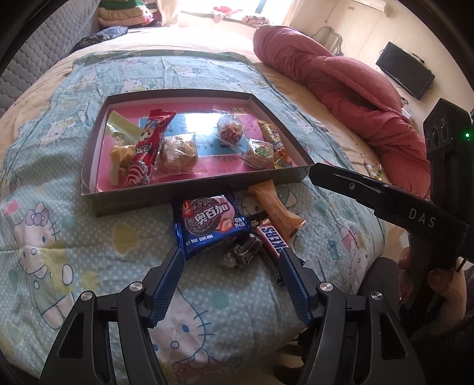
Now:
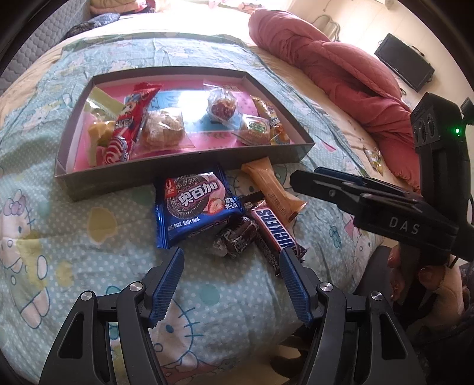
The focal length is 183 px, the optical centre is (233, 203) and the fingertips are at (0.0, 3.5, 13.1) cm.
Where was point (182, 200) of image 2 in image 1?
[198, 220]
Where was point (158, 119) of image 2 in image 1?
[174, 145]
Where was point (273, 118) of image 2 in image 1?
[277, 142]
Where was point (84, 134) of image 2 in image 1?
[106, 156]
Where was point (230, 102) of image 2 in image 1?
[237, 127]
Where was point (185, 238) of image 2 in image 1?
[200, 252]
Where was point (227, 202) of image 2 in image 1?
[236, 221]
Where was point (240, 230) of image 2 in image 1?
[247, 245]
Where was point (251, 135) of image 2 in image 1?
[256, 159]
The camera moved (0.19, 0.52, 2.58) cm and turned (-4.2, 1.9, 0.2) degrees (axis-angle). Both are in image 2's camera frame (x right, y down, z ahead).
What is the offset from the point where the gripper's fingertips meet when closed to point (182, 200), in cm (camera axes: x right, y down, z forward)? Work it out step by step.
In image 1: (198, 220)
Lens distortion: small
Corrected for the turn = (198, 220) rotated by (4.2, -1.9, -0.2) degrees = (192, 207)
Parallax in x = 192 - 182 = 10 px
Pixels from centre = 192 - 233 = -41 px
Depth = (focal length × move right - pixels from centre × move ahead) / parallax = (183 × 0.19 - (-41) × 2.58) / 10 = (34.77 - (-105.78)) / 10 = 140.55 / 10 = 14.1 cm
Right of the camera = (x - centre x) × depth / focal length = (182 - 233) × 14.1 / 183 = -3.9 cm
Down from the camera = (y - centre y) × depth / focal length = (200 - 203) × 14.1 / 183 = -0.2 cm
From the fingertips = (right, down, depth) - fingertips = (-3.9, -0.2, 14.1) - (0.0, 3.5, 13.1) = (-3.9, -3.7, 1.0) cm
If I closed now, would that point be between the fingertips? no
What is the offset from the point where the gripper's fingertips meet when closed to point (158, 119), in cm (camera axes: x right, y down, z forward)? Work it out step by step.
In image 1: (174, 145)
Lens distortion: too large to triangulate
Depth ≈ 15.9 cm
Right of the camera ≈ -7.5 cm
Down from the camera ≈ -8.4 cm
From the fingertips = (right, down, depth) - fingertips = (-7.5, -8.4, 15.9) - (0.0, 3.5, 13.1) = (-7.5, -11.9, 2.8) cm
If I closed now, would that point be between the fingertips? no
